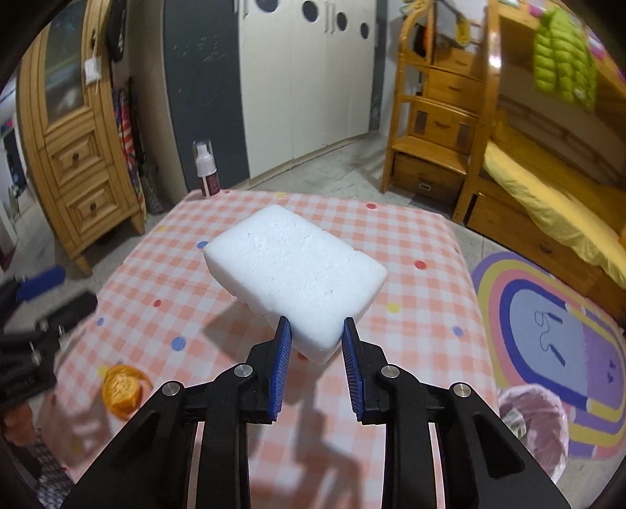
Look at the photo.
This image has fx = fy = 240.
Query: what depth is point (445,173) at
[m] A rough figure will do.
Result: Around 1.07 m
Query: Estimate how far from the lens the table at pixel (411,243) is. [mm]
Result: Around 286 mm
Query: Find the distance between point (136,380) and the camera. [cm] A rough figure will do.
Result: Around 14 cm
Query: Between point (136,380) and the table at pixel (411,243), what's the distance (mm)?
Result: Around 324 mm
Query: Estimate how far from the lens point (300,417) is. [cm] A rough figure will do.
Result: Around 15 cm
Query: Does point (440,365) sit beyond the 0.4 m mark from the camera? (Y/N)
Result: N
